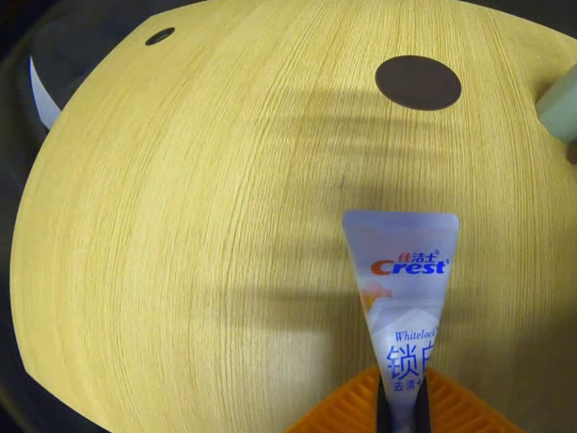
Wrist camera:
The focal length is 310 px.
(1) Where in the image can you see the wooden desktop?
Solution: x=194, y=225
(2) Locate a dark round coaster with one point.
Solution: x=418, y=82
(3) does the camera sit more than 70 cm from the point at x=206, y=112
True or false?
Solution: False
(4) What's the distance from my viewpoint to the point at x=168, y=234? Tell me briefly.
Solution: That's 24.0 cm.
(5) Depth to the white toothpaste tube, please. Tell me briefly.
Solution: Close to 11.2 cm.
